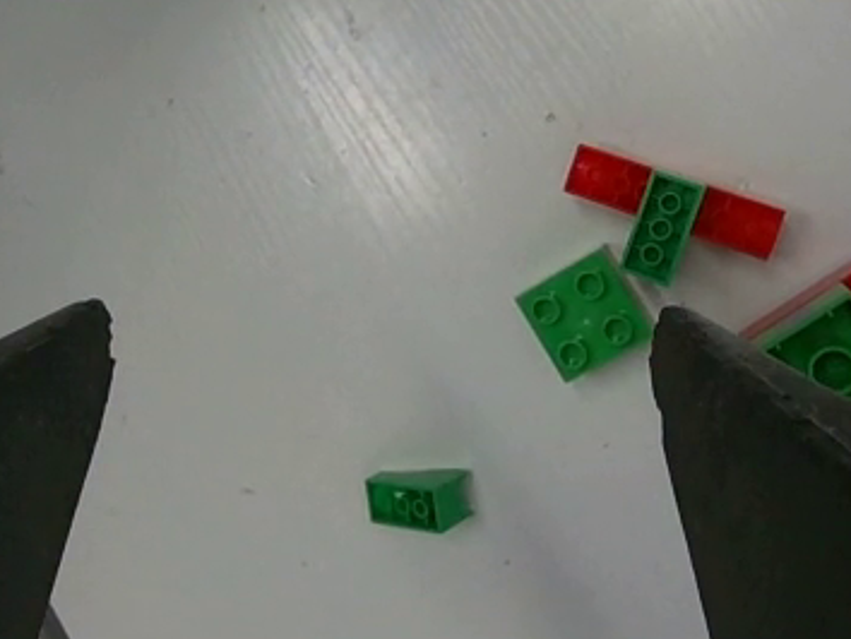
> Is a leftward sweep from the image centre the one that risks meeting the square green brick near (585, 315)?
No.
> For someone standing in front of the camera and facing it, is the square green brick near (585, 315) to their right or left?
Left.
